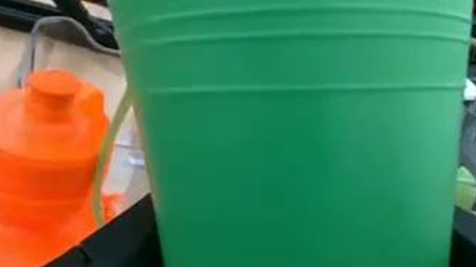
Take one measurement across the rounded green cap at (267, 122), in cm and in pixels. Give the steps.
Real size ≈ 5.0 cm
Edges: (139, 122), (460, 122)
Size in pixels = 460 − 139 = 321 px
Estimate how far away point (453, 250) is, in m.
0.08
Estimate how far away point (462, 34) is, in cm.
7.2
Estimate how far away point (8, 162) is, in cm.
15.3
